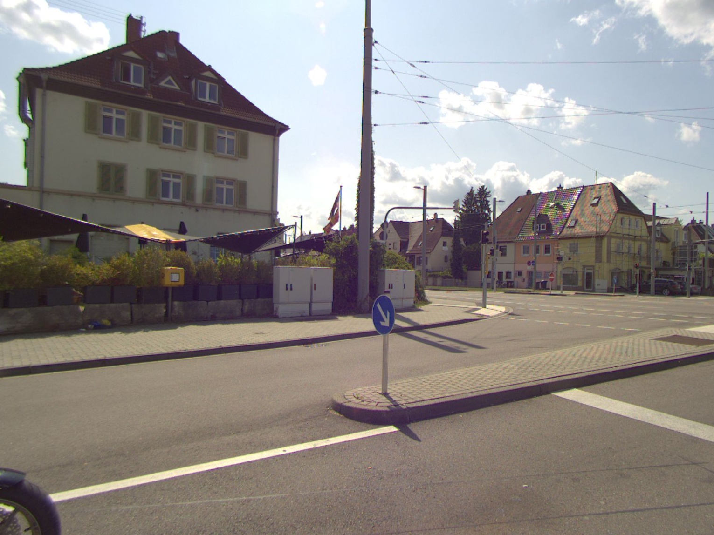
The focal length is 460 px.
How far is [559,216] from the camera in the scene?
189ft

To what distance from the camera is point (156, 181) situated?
26.3 meters

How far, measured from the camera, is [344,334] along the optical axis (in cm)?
1088

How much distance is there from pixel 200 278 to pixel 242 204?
16.8 metres

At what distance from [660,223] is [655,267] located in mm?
6723

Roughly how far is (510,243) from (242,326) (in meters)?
55.7

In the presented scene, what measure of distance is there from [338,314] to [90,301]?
21.7 feet

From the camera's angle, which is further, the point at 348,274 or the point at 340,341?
the point at 348,274

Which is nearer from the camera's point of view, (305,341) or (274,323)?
(305,341)

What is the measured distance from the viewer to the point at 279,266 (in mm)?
13783

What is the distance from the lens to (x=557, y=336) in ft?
32.6

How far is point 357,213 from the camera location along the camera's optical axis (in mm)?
15772

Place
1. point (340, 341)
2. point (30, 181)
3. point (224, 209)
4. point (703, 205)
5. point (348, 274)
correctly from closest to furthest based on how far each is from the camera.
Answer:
point (340, 341), point (348, 274), point (30, 181), point (224, 209), point (703, 205)

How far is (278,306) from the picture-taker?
1382 cm

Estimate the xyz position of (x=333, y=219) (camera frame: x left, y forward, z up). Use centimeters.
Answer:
(130, 2515, 255)

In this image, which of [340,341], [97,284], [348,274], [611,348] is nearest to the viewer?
[611,348]

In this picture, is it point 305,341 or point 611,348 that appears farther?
point 305,341

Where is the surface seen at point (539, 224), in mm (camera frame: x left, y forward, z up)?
(-23514, 58950, 5294)

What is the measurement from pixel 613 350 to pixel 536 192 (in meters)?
61.0

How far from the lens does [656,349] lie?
300 inches

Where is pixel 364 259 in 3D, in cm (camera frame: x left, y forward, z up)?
(-26, 1577, 25)

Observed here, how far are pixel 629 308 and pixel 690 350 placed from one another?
10921mm

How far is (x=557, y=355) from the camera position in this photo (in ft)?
23.0
